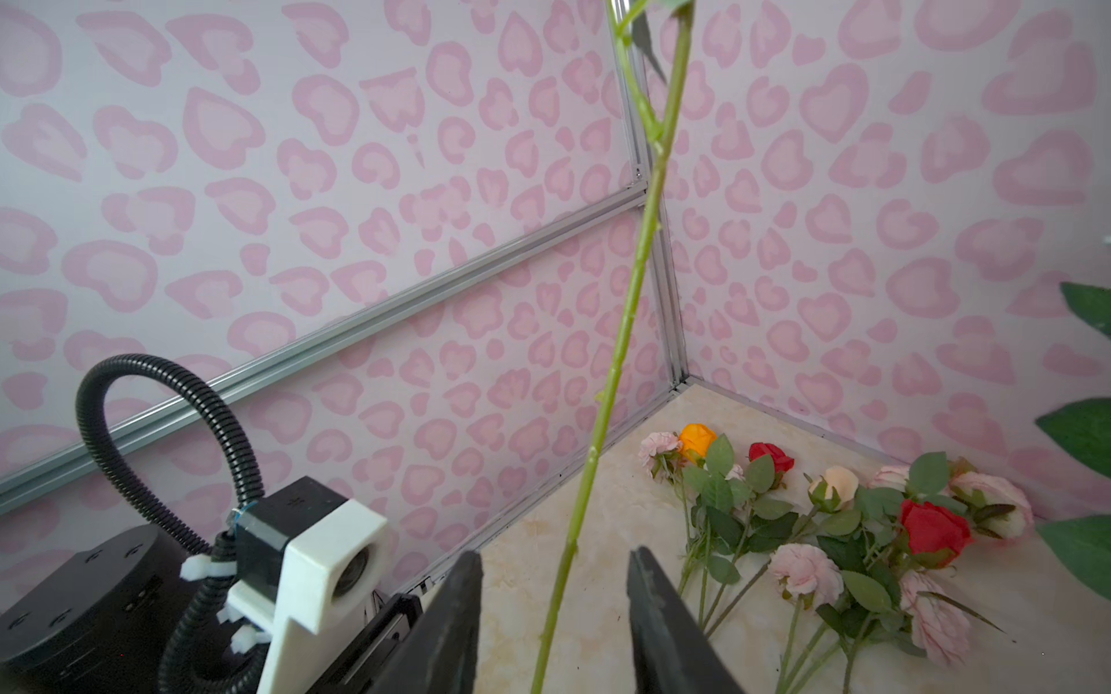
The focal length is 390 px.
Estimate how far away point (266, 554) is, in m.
0.137
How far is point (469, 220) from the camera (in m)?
0.599
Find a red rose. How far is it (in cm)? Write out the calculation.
Position in the image: (939, 531)
Edge pixels: (919, 553), (944, 507)
Apparent size = √((944 − 919)² + (553 − 507)²) = 52 px
Physical size ≈ 5.0 cm
Depth = focal length × physical size ÷ apparent size = 390 × 5.0 ÷ 52 = 37.5 cm
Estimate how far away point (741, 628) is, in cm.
44.7
